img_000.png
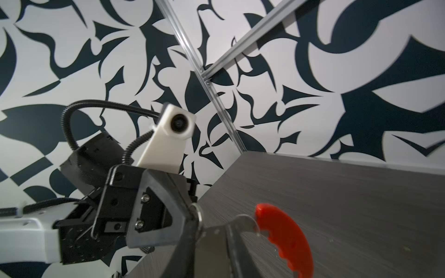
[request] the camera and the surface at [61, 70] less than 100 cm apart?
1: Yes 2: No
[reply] 1: Yes
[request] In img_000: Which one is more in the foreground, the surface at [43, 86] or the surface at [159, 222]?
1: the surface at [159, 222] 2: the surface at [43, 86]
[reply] 1: the surface at [159, 222]
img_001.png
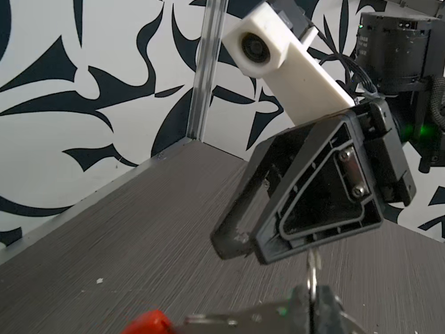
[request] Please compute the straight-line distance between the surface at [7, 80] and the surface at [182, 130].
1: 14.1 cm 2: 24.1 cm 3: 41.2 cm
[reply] 3: 41.2 cm
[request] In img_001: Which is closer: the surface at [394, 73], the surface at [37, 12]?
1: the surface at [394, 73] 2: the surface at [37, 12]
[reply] 1: the surface at [394, 73]
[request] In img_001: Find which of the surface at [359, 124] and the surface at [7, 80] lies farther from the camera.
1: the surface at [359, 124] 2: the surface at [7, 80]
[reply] 2: the surface at [7, 80]
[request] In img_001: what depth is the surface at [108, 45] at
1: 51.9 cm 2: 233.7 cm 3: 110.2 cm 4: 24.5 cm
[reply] 1: 51.9 cm
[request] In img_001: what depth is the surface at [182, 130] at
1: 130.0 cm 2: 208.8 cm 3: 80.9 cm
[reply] 3: 80.9 cm
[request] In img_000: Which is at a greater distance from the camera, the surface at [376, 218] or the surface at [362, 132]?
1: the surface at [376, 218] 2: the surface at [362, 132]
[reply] 2: the surface at [362, 132]
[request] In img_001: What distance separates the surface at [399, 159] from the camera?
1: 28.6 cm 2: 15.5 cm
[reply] 2: 15.5 cm
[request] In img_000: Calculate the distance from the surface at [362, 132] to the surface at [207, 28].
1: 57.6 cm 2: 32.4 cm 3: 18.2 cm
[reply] 1: 57.6 cm
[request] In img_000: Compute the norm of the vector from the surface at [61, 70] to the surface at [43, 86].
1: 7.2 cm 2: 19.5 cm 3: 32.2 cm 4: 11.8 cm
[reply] 1: 7.2 cm
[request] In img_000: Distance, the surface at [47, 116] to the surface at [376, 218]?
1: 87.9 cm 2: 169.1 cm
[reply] 1: 87.9 cm
